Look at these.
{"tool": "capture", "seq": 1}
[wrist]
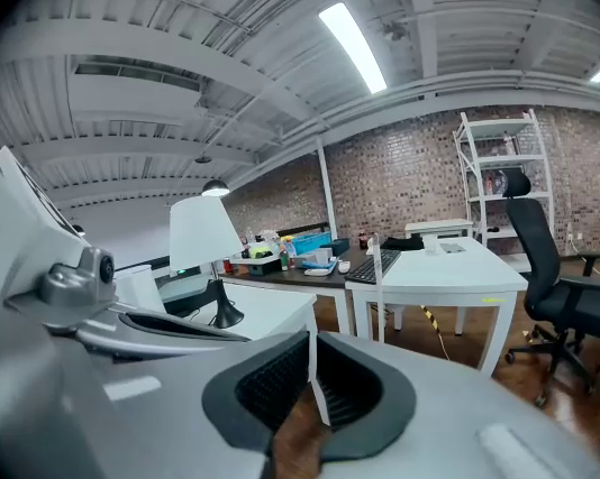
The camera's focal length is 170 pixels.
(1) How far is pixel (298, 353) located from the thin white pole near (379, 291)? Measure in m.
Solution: 0.50
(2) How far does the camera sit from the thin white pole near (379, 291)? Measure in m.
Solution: 0.50
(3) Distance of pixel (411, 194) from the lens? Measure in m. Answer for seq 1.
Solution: 2.17
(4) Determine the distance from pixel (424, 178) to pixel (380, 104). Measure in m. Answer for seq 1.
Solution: 1.26
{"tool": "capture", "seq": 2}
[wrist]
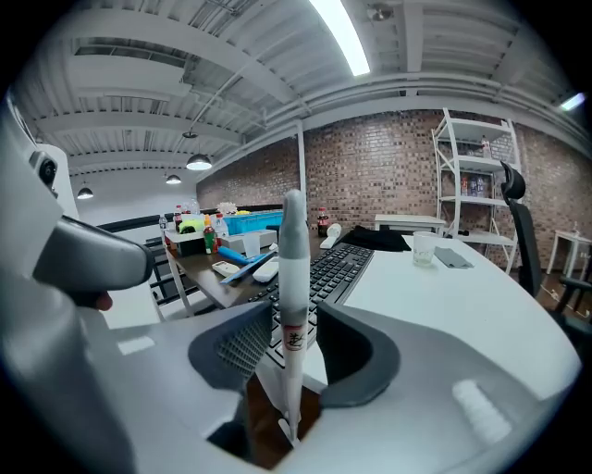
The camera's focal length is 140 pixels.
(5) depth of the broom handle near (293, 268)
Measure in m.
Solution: 0.08
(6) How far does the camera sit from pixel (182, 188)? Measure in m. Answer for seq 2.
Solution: 4.00
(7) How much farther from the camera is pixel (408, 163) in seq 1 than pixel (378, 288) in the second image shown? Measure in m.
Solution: 1.87
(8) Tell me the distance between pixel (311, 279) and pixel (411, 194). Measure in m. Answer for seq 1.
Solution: 2.30
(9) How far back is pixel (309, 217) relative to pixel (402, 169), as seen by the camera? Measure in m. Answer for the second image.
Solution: 0.89
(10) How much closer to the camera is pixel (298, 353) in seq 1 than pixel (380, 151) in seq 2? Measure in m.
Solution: 1.63
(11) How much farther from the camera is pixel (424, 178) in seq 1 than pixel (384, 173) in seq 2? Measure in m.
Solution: 0.27
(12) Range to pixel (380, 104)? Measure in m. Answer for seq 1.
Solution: 1.94
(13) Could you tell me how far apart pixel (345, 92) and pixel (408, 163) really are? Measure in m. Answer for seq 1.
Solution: 1.47
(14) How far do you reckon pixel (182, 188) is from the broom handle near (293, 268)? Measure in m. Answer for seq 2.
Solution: 5.79
